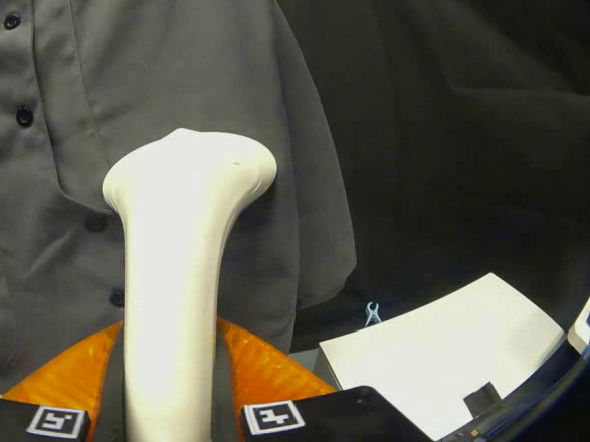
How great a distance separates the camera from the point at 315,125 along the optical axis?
0.885 feet

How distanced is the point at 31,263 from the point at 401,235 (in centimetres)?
116.4

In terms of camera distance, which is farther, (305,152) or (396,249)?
(396,249)

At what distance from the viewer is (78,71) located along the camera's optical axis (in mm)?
185

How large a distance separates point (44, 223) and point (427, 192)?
1.170 meters

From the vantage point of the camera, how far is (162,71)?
20.9 centimetres

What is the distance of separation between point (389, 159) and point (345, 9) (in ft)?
1.906

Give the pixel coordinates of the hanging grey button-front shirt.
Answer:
(39, 118)

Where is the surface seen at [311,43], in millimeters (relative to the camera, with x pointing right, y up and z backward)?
(100, 616, -903)

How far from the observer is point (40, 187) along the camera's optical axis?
0.193 meters

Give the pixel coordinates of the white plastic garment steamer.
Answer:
(176, 297)

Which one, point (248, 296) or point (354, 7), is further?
point (354, 7)

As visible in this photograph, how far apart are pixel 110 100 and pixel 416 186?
3.587 feet

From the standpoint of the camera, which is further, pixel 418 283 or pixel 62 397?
pixel 418 283

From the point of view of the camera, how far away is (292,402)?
0.075 meters

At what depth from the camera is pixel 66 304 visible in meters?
0.206

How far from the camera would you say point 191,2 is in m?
0.195

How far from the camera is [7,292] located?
0.186 metres

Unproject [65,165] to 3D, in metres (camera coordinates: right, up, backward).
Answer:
(-0.171, 0.048, -0.202)
